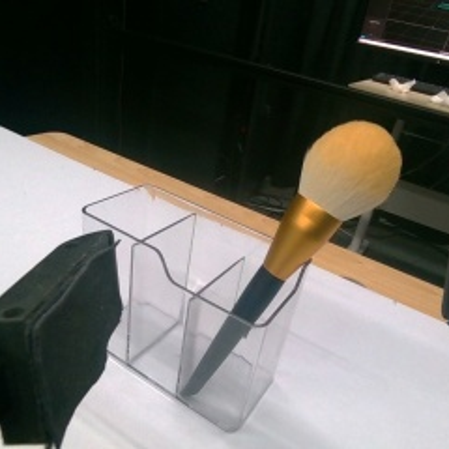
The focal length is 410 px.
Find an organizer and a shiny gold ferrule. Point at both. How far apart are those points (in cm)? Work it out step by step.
Organizer: pixel (188, 253), depth ≈ 28.0 cm
Shiny gold ferrule: pixel (309, 225), depth ≈ 21.9 cm
Gap in the image plane ≈ 7.6 cm
Depth gap = 28.0 - 21.9 = 6.1 cm
Distance = √(gap in the image plane² + depth gap²) = √(7.6² + 6.1²) = 9.7 cm
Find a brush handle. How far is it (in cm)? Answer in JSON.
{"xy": [266, 285], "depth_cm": 23.1}
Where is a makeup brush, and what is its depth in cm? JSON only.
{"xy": [354, 158], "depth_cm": 20.5}
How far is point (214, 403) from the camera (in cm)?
24.2
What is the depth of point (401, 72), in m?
1.565
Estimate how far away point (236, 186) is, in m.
1.757
